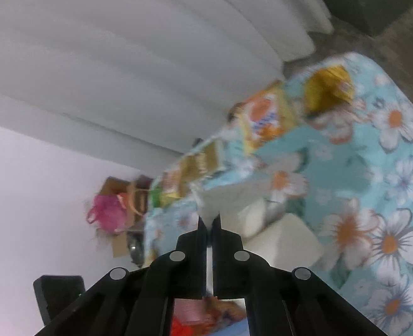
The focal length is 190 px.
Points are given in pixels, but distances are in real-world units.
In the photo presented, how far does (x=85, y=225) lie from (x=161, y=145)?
84.9cm

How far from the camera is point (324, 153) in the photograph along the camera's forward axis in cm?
17.9

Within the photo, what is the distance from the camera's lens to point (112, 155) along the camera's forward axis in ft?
3.731

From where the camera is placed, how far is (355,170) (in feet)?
0.484

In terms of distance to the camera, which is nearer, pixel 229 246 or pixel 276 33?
pixel 229 246

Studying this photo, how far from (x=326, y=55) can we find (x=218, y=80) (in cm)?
58.3

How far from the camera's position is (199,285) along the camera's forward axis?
66 mm

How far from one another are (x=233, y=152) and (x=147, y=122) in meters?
0.945

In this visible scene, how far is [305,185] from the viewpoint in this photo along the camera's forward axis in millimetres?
185

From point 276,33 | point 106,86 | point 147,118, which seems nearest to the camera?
point 276,33

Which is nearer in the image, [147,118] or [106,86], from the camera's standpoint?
[106,86]

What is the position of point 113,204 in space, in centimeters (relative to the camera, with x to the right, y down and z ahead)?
(-64.4, 25.0, 121.8)

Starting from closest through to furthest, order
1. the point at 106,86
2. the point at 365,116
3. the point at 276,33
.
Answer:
the point at 365,116
the point at 276,33
the point at 106,86

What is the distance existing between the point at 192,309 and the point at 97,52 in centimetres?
103.1

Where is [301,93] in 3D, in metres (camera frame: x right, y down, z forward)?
(0.126, -0.101, 0.225)

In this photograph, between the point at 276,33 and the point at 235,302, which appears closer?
the point at 235,302

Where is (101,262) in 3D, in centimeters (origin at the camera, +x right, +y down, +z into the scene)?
(-82.7, 73.3, 123.6)

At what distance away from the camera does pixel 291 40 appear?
0.714 metres

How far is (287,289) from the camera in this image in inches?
2.39

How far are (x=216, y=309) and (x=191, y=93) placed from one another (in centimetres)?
97.4

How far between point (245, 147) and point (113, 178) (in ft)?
3.808

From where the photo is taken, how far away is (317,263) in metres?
0.148

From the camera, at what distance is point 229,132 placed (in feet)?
1.095
